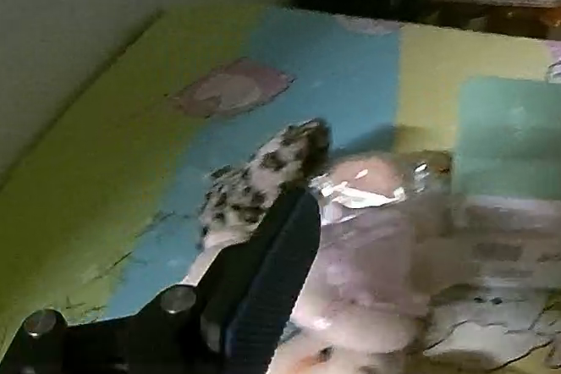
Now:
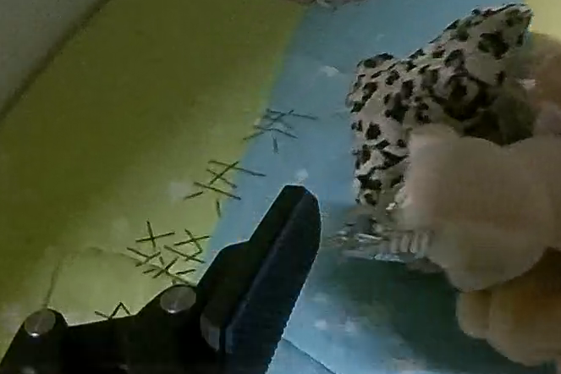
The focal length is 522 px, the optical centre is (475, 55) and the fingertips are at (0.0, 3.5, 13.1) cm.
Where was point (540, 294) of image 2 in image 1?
[300, 362]
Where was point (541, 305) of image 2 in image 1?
[299, 371]
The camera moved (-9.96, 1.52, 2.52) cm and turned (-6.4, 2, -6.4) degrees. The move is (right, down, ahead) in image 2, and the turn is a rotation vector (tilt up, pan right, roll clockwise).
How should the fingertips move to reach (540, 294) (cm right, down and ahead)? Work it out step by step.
In image 1: (300, 362)
Lens distortion: too large to triangulate
Depth by eye ≈ 13.9 cm
Right of the camera ≈ 1.9 cm
Down from the camera ≈ 6.9 cm
Offset = (right, down, depth) - fingertips = (1.9, 6.9, 13.9) - (0.0, 3.5, 13.1) = (1.9, 3.4, 0.8) cm
Between the fingers? no
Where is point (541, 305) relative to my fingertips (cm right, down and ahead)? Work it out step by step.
In image 1: (299, 371)
Lens distortion: too large to triangulate
Depth by eye ≈ 13.7 cm
Right of the camera ≈ 1.9 cm
Down from the camera ≈ 7.2 cm
Offset = (right, down, depth) - fingertips = (1.9, 7.2, 13.7) - (0.0, 3.5, 13.1) = (1.9, 3.7, 0.6) cm
Between the fingers? no
